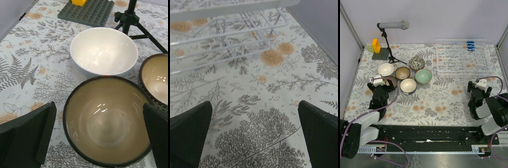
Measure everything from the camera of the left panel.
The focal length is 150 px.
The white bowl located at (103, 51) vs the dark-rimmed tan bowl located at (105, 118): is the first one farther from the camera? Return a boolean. True
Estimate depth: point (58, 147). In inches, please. Around 9.1in
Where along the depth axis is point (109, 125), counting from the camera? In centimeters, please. Around 24.1cm
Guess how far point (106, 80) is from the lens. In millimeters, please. Around 224mm
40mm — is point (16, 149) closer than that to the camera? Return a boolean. False
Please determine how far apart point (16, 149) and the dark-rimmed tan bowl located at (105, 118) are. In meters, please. Around 0.180m
